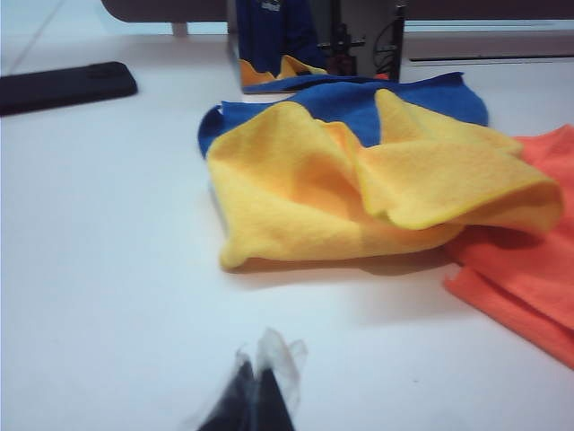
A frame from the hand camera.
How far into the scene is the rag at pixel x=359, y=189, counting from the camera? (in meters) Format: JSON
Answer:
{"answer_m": 0.27}
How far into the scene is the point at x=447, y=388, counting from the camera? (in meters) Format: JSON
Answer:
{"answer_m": 0.21}
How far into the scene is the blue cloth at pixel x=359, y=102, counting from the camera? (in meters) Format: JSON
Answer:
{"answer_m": 0.44}
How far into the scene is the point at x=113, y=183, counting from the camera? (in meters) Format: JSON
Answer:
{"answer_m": 0.33}
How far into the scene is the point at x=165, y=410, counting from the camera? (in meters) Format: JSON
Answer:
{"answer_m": 0.20}
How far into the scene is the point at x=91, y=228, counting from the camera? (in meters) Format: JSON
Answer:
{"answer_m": 0.29}
